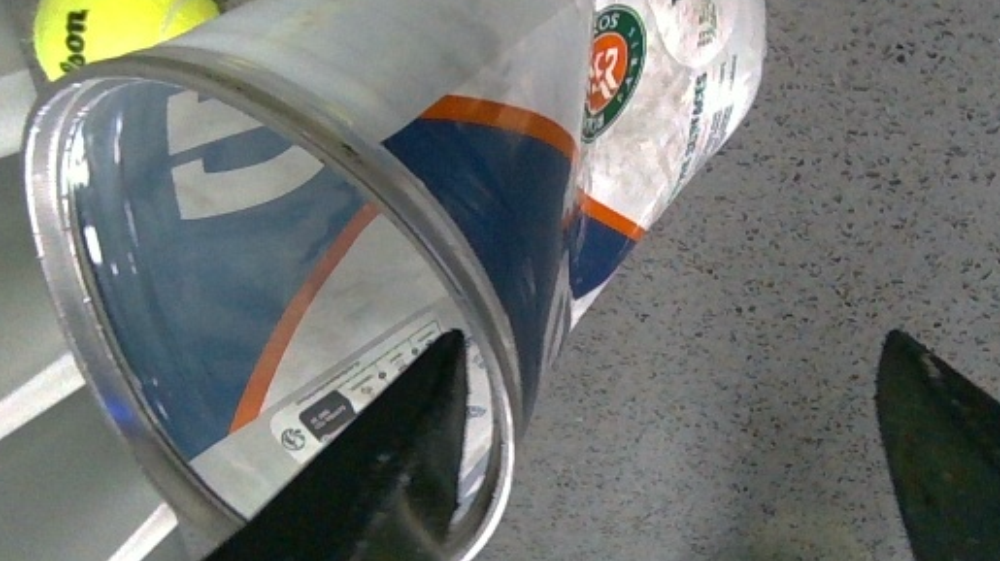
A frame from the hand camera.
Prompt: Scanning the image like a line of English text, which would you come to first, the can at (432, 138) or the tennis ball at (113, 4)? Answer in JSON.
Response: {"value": "the tennis ball"}

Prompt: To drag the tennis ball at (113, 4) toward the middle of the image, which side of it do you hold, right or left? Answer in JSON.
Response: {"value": "right"}

